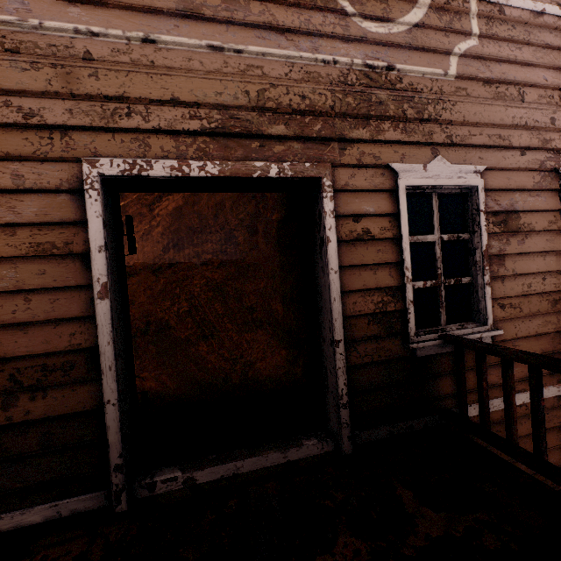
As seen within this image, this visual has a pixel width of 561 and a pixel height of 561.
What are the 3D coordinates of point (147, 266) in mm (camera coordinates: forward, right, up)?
(4230, -2003, 218)

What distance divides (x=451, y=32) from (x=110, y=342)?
156 inches

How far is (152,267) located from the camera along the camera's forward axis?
427 centimetres

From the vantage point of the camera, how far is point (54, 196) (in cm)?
187

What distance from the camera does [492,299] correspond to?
2.76 m

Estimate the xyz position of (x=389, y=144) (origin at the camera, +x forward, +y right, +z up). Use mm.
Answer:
(2496, 971, 1213)

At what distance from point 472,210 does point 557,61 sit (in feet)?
6.51

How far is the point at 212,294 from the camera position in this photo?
445cm

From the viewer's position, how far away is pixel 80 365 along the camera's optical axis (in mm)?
1899

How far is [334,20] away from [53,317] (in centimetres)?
317

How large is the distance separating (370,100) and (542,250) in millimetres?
2355

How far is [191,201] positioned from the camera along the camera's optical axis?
338 inches

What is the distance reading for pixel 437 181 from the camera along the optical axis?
8.39ft

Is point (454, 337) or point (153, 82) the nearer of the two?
point (153, 82)

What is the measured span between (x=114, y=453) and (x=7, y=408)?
735 millimetres

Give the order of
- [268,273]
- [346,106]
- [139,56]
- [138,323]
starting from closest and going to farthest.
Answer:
[139,56], [346,106], [138,323], [268,273]

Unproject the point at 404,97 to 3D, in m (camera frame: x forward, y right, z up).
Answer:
(2.51, 1.11, 1.64)

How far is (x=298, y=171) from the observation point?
84.8 inches

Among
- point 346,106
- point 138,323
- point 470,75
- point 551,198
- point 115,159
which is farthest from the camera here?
point 138,323

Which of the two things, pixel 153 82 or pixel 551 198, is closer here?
pixel 153 82

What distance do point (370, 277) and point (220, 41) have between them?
2.19m

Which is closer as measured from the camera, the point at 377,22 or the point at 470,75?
the point at 377,22

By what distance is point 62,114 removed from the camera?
6.15 ft
